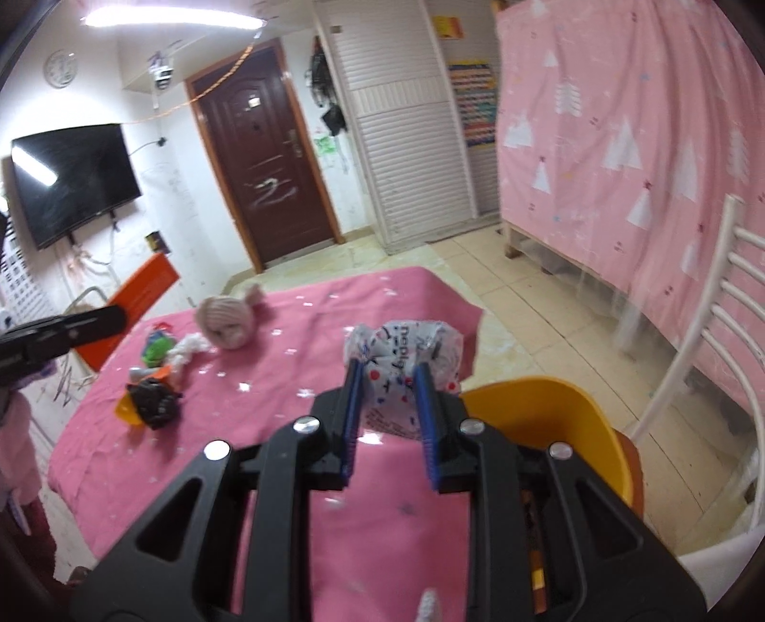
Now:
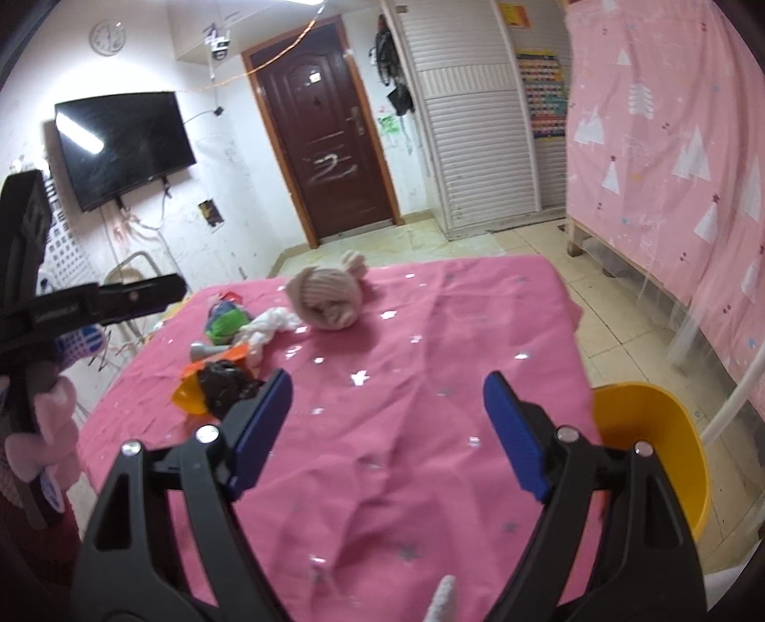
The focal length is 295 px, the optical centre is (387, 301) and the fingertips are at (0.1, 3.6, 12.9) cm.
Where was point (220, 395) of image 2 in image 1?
[144, 403]
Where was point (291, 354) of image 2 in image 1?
[204, 371]
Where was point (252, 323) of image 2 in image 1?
[175, 348]
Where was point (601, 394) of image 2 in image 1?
[484, 392]
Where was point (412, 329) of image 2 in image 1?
[289, 344]
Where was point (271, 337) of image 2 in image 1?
[190, 358]
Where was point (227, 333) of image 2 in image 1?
[158, 357]
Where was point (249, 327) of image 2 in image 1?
[173, 350]
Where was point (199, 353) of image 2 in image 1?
[136, 376]
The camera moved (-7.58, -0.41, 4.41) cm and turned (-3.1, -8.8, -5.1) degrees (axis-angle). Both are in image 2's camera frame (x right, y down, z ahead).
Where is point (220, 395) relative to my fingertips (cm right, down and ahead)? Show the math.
Match in image 1: (144, 403)
Lens distortion: too large to triangulate
Estimated depth: about 18.4 cm
Right of the camera: about -12.4 cm
Down from the camera: about 6.9 cm
From the fingertips = (right, down, depth) - fingertips = (-12.4, 6.9, 18.4) - (0.1, 3.6, 12.9) = (-12.5, 3.3, 5.5) cm
Between the fingers? no
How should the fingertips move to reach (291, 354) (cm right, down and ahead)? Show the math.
Match in image 1: (204, 371)
Lens distortion: too large to triangulate
Estimated depth: about 26.4 cm
Right of the camera: about -9.1 cm
Down from the camera: about 5.0 cm
From the fingertips = (right, down, depth) - fingertips = (-9.1, 5.0, 26.4) - (0.1, 3.6, 12.9) = (-9.2, 1.4, 13.5) cm
Between the fingers? no
